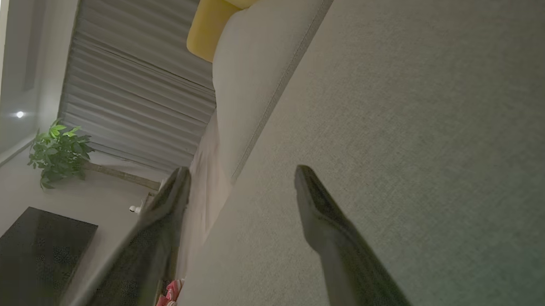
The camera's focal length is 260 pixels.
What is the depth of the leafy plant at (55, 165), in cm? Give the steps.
True size: about 75.5 cm
Edges: (48, 188), (68, 129)
Size in pixels = sqrt((68 - 48)^2 + (188 - 129)^2) = 62 px
Distance = focal length * true size / size in pixels = 260 * 75.5 / 62 = 316.6 cm
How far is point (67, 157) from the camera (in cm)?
311.4
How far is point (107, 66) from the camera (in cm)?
352.6
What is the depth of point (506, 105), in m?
0.118
